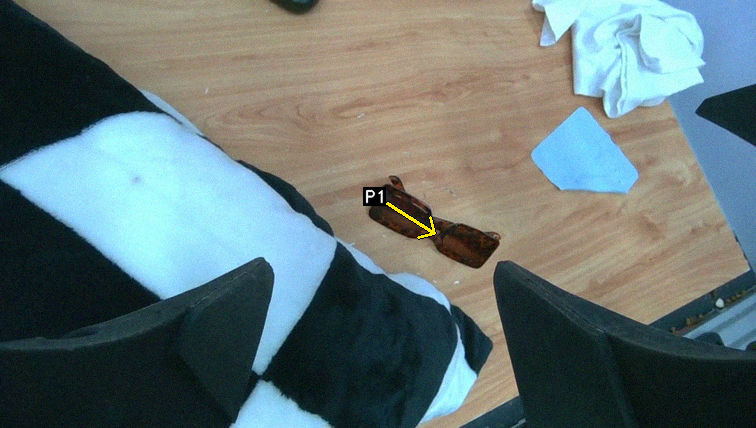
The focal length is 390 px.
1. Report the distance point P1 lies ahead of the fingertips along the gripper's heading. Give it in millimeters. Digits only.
176
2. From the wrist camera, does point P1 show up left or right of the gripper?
right
